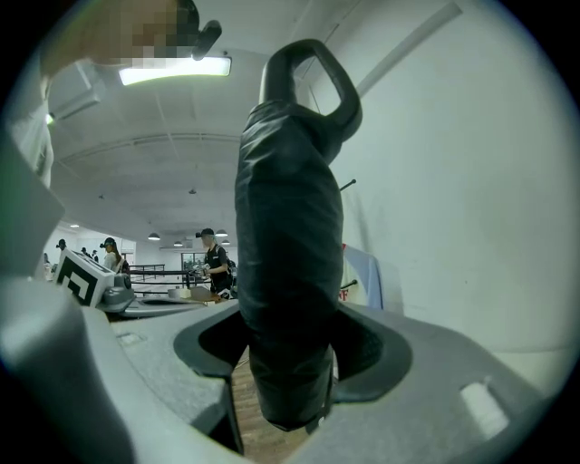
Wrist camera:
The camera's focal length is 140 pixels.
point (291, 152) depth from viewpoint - 68 mm
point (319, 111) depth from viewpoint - 1000 mm
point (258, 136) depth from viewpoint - 71 mm
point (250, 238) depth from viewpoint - 70 mm
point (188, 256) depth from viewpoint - 4459 mm
